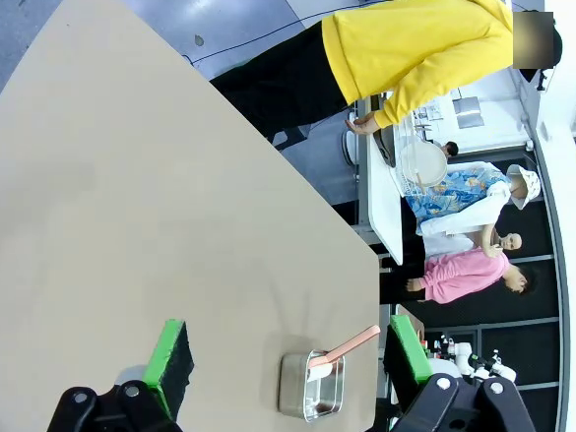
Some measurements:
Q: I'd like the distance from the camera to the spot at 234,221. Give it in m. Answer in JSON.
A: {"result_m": 0.519}
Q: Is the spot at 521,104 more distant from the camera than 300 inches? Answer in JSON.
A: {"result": false}
